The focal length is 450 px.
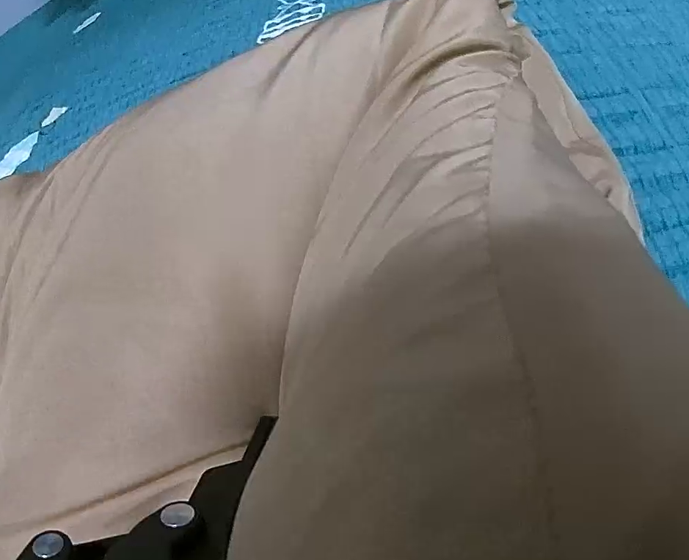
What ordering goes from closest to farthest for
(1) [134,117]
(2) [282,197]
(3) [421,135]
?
1. (3) [421,135]
2. (2) [282,197]
3. (1) [134,117]

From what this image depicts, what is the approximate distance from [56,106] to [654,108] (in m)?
0.43

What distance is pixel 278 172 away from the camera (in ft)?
0.47

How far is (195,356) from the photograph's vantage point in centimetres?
13.5

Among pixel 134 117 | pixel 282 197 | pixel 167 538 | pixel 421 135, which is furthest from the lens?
pixel 134 117

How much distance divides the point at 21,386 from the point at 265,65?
0.16 meters

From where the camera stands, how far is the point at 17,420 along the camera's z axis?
143 mm

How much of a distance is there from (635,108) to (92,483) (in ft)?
0.86

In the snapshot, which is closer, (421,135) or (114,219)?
(421,135)

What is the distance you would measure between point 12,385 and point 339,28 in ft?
0.64

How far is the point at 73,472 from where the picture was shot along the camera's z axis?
5.15 inches

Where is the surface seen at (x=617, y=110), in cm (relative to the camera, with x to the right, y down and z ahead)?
(11.7, -7.7, 16.2)

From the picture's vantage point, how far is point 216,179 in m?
0.15

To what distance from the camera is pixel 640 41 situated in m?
0.18

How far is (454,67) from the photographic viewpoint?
0.13m

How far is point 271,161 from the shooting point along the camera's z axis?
0.14 meters

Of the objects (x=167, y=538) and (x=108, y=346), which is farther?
(x=108, y=346)

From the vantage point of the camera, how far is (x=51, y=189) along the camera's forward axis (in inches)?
7.16

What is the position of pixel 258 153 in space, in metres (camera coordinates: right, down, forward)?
(-0.029, -0.043, 0.148)

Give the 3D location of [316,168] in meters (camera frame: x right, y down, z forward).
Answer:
(-0.009, -0.035, 0.140)

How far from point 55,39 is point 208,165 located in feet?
1.83

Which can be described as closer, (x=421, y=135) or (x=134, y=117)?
(x=421, y=135)

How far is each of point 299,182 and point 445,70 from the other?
58mm
